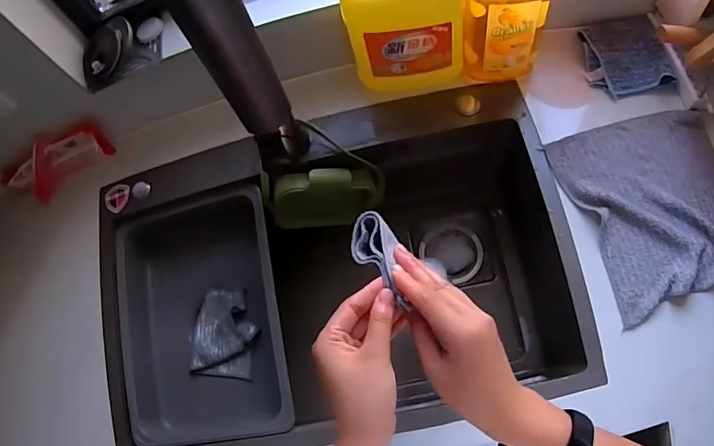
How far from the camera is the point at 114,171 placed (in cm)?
76.6

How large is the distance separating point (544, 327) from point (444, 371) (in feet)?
1.465

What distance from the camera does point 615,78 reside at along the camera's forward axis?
25.45 inches

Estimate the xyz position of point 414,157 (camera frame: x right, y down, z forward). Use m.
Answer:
(0.086, -0.099, 0.733)

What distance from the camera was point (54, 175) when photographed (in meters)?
0.729

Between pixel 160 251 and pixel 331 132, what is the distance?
385 mm

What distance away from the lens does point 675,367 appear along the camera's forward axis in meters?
0.513

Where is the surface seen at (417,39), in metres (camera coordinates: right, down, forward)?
(0.075, -0.231, 0.586)

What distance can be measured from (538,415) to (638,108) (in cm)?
53.1

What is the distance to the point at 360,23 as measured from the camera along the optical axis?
562mm

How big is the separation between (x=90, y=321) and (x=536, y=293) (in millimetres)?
776

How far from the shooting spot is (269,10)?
0.674 meters

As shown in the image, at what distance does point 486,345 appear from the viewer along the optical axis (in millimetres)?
324

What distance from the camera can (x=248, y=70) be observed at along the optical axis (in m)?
0.255

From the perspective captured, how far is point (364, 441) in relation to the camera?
0.314 m

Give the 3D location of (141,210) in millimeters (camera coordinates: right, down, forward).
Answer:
(-336, -26, 719)
